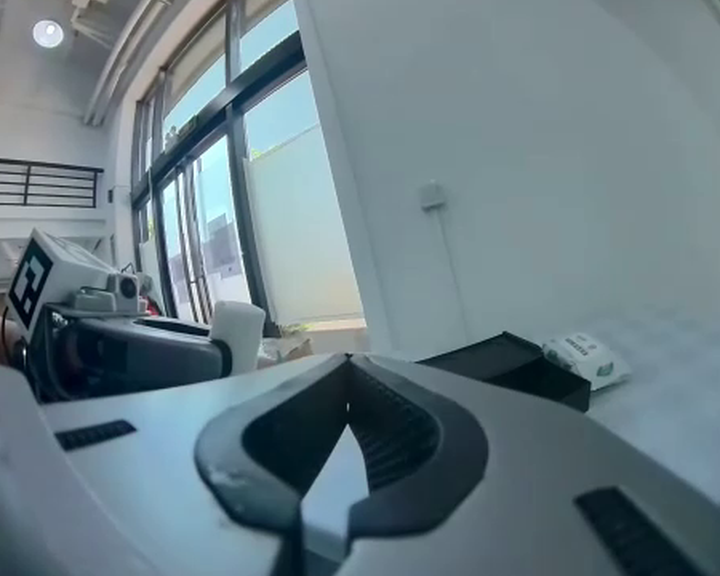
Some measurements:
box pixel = [514, 364]
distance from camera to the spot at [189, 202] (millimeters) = 1951
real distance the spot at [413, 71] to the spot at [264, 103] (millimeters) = 1334
